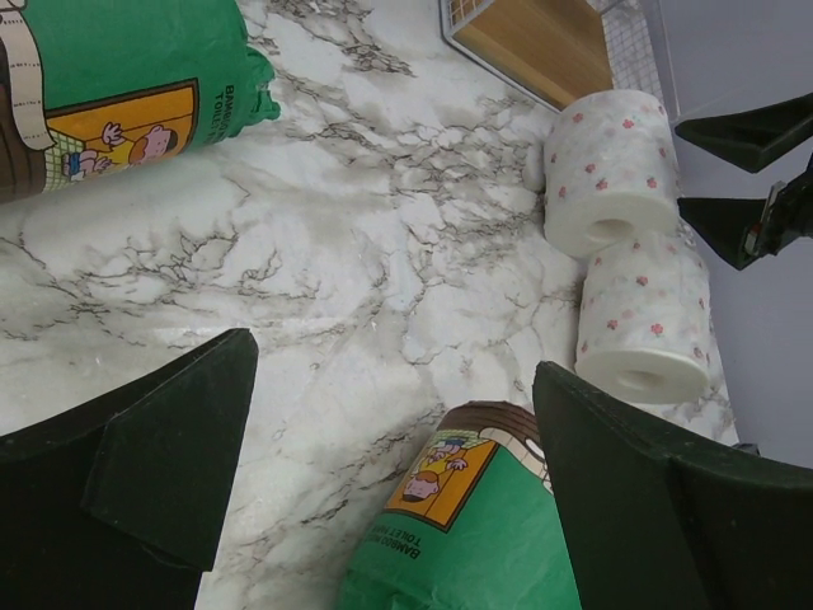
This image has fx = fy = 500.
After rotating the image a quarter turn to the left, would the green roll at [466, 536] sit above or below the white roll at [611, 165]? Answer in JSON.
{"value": "below"}

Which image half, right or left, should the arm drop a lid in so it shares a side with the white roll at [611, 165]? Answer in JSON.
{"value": "right"}

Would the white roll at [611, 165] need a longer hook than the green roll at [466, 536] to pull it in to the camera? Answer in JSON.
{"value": "yes"}

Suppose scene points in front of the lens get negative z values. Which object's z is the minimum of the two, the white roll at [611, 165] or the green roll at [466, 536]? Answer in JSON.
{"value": "the white roll"}

